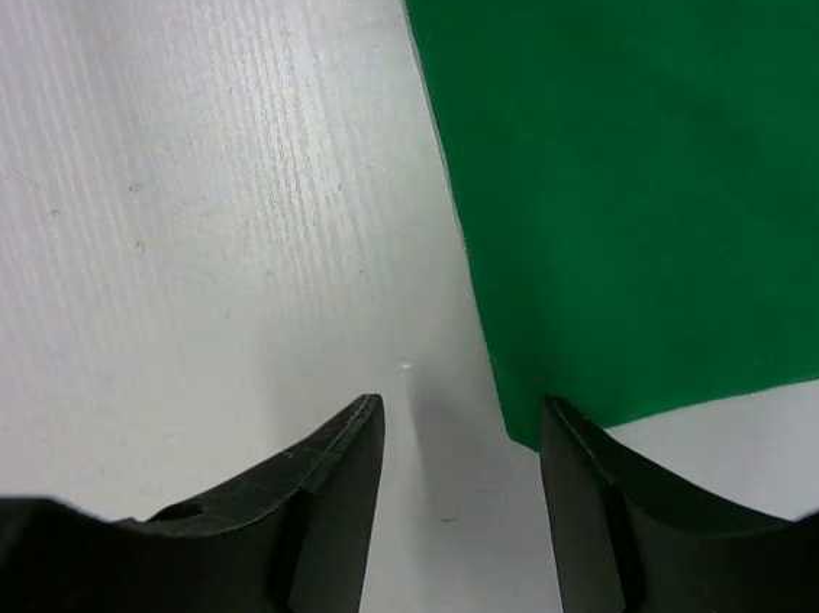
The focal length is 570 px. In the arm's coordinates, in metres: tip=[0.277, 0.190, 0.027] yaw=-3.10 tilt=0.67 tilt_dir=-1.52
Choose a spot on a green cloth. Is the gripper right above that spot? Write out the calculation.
Green cloth: pixel (687, 163)
Spot straight below the gripper: (460, 381)
Gap right in the picture ≈ 0.063 m
Gap up in the picture ≈ 0.062 m
Picture right, in the arm's axes = (cos(yaw), sin(yaw)) = (cos(-3.10), sin(-3.10)) = (-0.999, -0.042)
Picture up, in the arm's axes = (-sin(yaw), cos(yaw)) = (0.042, -0.999)
Move = gap right × picture right + gap up × picture up = 0.063 × (-0.999, -0.042) + 0.062 × (0.042, -0.999) = (-0.060, -0.065) m
Target = tip + move = (0.277, 0.190) + (-0.060, -0.065) = (0.217, 0.125) m
Distance to move = √((-0.060)² + (-0.065)²) = 0.088 m
Lined up (within 0.02 m)? 0.088 ≥ 0.02, so no
